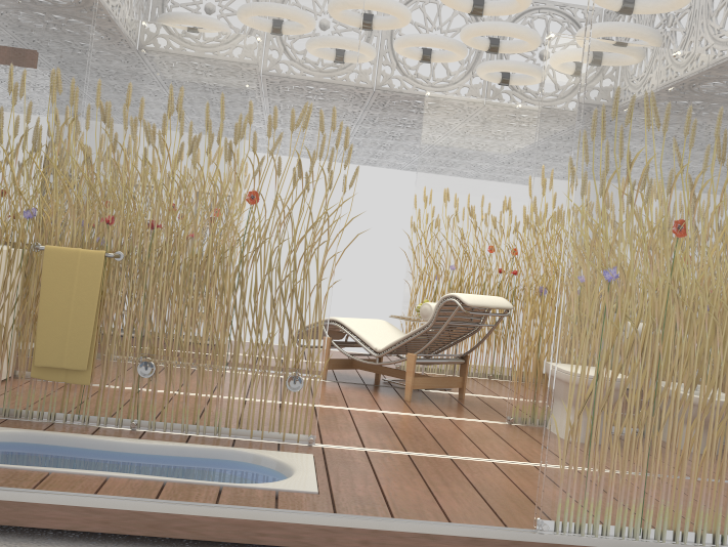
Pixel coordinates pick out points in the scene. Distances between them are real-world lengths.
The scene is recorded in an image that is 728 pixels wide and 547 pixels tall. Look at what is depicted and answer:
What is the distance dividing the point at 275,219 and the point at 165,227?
1.79ft

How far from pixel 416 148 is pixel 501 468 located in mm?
9673

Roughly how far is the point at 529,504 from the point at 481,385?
4.07 meters

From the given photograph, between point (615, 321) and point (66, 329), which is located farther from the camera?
point (66, 329)

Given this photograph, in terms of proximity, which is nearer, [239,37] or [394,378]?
[239,37]

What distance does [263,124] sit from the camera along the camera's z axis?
4556 millimetres

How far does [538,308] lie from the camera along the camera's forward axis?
5968 mm

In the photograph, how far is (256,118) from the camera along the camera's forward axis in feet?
14.9

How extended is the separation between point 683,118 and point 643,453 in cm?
129

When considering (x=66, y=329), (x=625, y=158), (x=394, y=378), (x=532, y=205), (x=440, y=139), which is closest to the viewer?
(x=625, y=158)

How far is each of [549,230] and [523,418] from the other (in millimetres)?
1243

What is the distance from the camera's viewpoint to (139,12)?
14.7 feet

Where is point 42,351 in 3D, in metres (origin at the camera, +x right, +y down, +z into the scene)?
(-1.54, 0.37, 4.41)

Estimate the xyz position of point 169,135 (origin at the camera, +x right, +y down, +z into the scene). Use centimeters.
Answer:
(-97, -69, 452)

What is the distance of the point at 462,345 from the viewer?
8.47 m

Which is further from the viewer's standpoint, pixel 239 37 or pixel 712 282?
pixel 239 37

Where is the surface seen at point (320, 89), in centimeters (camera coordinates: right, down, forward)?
(-22, -93, 458)

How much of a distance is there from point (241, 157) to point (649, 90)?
80.6 inches

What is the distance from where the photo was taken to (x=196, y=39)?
178 inches

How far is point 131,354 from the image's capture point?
14.3 feet

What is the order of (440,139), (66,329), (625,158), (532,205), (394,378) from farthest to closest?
(440,139), (394,378), (532,205), (66,329), (625,158)

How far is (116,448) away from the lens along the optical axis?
425 centimetres

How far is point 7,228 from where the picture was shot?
14.6 feet
